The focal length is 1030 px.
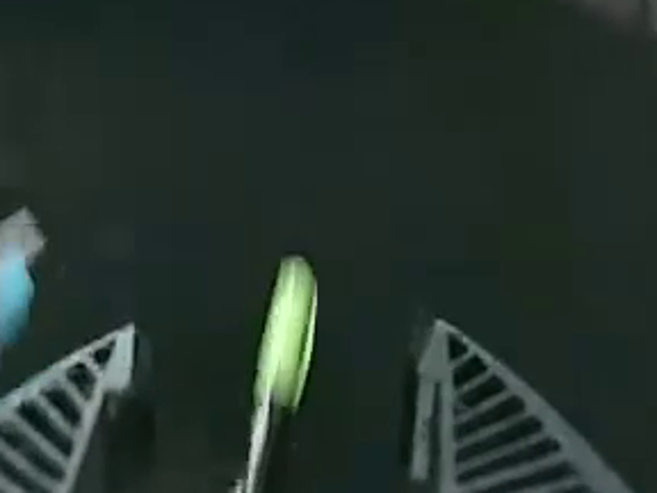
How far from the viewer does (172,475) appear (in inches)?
12.72

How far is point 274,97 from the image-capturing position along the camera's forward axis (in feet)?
1.361

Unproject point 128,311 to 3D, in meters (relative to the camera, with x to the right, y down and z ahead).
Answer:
(-0.069, 0.022, 0.352)

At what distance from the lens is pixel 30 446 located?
0.341 feet

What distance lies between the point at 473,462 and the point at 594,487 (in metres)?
0.011

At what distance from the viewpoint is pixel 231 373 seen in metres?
0.345

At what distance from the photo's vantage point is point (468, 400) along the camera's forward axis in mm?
110

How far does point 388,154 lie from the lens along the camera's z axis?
407mm

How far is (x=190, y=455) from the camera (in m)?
0.328

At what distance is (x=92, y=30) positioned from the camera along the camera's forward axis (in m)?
0.422

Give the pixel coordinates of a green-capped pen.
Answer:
[268, 418]

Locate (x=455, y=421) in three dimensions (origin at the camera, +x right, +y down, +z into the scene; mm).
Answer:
(13, 18, 107)
